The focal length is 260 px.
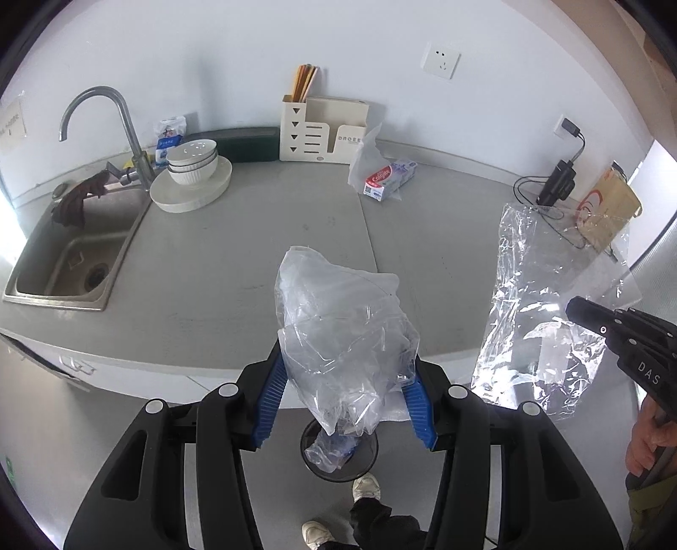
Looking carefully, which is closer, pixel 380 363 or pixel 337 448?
pixel 380 363

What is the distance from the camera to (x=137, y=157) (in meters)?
0.431

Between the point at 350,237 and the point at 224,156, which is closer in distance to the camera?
the point at 350,237

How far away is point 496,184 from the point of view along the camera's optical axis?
782 millimetres

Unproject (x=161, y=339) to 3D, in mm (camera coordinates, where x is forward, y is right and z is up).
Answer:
(315, -274, -91)

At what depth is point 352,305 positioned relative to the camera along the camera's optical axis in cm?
10.3

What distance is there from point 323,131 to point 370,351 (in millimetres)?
602

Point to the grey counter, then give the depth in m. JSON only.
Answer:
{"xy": [254, 254], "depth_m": 0.431}

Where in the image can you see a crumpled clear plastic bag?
[343, 326]

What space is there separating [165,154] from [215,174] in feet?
0.741

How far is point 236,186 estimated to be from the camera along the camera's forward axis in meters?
0.534

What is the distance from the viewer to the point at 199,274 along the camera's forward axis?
0.390 meters

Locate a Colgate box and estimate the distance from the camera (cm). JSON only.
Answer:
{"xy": [389, 180], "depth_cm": 55.8}

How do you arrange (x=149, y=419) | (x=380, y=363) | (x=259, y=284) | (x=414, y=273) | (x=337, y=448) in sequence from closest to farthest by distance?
1. (x=149, y=419)
2. (x=380, y=363)
3. (x=259, y=284)
4. (x=414, y=273)
5. (x=337, y=448)

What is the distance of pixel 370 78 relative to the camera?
515 mm

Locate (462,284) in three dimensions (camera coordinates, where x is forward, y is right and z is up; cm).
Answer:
(46.7, 23.2, -1.1)

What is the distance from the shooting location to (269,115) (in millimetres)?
573

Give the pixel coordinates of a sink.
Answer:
(72, 254)

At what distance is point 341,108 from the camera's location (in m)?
0.541

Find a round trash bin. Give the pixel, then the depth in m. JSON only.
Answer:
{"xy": [339, 449], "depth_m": 0.754}

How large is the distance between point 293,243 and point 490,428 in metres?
0.432

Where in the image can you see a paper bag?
(609, 207)

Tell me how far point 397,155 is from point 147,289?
731 mm
